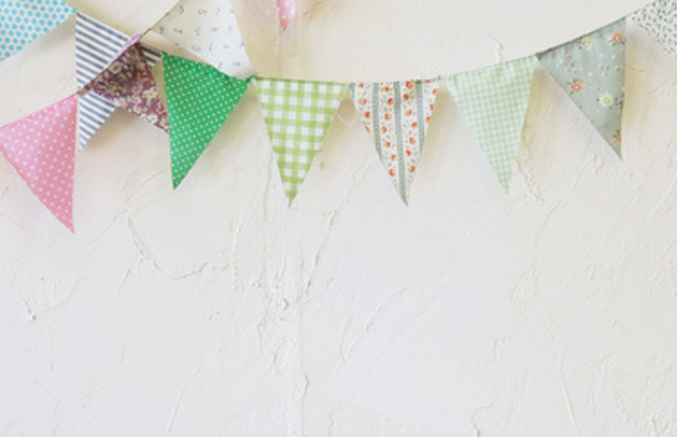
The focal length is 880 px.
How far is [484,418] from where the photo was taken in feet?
3.99

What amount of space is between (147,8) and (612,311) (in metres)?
0.78

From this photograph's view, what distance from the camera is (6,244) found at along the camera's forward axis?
1.24 m

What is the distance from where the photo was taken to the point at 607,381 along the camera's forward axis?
1.22 m

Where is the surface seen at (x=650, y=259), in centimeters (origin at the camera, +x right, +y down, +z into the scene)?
(44, 6, 123)

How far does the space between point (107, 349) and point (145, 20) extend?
0.46 m

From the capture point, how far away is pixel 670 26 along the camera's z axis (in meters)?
1.21

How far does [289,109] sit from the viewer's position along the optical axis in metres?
1.19

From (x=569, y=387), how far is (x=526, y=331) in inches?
3.9

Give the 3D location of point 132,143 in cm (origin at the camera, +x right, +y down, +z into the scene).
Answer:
(-29, -10, 125)

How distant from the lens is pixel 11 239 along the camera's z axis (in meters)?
1.24

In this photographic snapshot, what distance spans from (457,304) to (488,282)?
0.05 m

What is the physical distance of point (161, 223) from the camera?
1242 mm

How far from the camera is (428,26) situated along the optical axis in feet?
4.11

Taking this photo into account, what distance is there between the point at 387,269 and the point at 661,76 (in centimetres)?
47

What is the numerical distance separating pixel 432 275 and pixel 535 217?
0.17 meters

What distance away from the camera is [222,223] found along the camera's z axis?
1.24 meters

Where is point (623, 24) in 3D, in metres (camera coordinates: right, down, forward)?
(0.38, -0.26, 1.20)
